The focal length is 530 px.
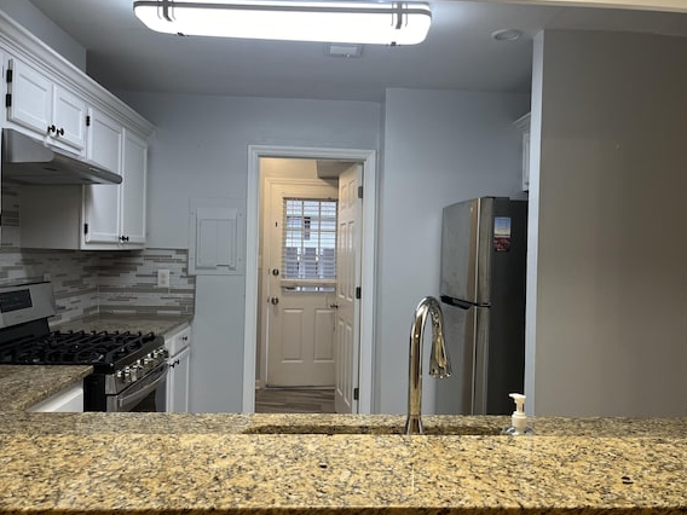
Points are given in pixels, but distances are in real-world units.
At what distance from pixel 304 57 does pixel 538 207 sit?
4.51ft

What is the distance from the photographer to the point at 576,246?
90.2 inches

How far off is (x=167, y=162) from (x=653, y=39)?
9.16ft

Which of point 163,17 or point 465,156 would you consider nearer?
point 163,17

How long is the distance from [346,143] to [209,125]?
90 cm

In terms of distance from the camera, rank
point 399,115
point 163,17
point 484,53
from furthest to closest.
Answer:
point 399,115
point 484,53
point 163,17

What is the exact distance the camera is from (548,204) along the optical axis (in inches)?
89.8

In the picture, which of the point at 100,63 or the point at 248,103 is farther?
the point at 248,103

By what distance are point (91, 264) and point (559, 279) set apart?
2.76 meters

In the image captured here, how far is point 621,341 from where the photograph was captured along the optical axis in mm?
2306

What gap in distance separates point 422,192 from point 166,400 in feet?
6.23

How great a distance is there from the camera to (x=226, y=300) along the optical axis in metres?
3.51

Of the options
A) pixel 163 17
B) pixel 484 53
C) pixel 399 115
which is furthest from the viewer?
pixel 399 115

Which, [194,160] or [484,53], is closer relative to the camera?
[484,53]

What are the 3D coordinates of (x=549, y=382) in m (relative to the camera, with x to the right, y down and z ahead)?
(0.89, 0.54, 2.28)

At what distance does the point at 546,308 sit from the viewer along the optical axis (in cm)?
228

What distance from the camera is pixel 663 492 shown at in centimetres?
68

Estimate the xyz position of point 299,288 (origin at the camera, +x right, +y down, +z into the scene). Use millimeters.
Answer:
(-411, 287, 4965)

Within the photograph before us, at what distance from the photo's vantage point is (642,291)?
232 centimetres

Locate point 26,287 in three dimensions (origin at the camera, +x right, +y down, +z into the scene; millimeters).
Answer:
(-1451, 135, 2454)

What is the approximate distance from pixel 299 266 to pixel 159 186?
1.78 metres

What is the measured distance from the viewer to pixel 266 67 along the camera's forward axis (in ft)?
9.34

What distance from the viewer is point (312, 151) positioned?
3522 millimetres
